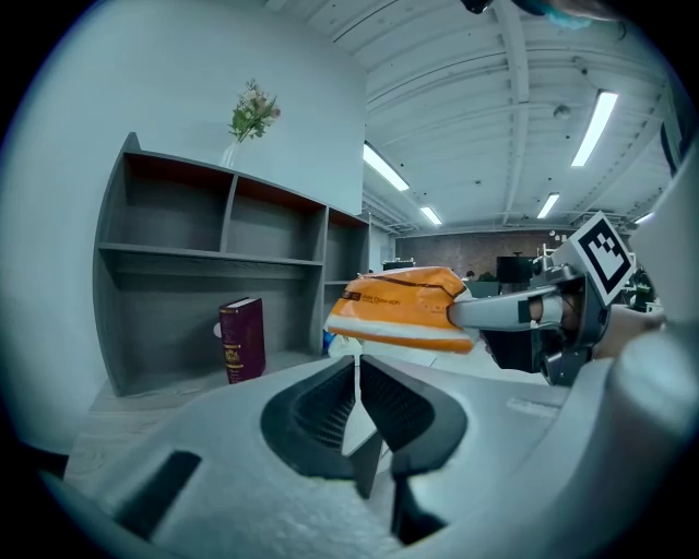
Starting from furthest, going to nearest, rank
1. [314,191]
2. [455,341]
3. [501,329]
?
[314,191]
[455,341]
[501,329]

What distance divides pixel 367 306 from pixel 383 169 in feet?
7.614

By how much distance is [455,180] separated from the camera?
8.075 ft

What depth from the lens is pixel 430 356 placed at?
1.958 feet

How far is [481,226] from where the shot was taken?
373.6 centimetres

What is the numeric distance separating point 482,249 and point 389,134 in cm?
377.4

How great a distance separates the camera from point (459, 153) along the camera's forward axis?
181.0cm

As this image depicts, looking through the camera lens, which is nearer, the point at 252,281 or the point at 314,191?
the point at 252,281

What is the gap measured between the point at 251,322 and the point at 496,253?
17.070 ft

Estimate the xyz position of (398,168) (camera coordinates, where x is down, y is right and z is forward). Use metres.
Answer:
(-1.852, 0.765, 2.436)

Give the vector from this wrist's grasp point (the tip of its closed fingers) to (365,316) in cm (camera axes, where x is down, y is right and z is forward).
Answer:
(-1.4, 0.5, 5.6)

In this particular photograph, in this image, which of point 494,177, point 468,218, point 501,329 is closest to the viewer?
point 501,329

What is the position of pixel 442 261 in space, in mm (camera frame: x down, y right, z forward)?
(-467, 2542, 4303)

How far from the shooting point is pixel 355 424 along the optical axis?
0.916 feet

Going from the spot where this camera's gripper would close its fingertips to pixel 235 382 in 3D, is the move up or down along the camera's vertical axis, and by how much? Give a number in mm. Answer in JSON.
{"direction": "down", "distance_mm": 190}

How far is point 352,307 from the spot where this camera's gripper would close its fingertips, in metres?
0.066

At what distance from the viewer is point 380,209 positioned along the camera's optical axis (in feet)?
12.080

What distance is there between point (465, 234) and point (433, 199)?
5.308 ft

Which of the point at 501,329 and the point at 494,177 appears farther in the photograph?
the point at 494,177

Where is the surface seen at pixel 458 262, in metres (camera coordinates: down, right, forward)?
(-0.425, 2.900, 4.081)

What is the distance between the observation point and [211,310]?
406 mm

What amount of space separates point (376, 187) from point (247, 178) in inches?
124.39

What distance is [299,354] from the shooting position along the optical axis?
0.576m

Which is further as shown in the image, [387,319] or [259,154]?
[259,154]

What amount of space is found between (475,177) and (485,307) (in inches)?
135.13

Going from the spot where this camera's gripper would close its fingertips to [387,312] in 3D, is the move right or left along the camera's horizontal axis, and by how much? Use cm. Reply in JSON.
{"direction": "right", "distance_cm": 2.7}

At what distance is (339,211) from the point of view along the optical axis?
1.998 ft
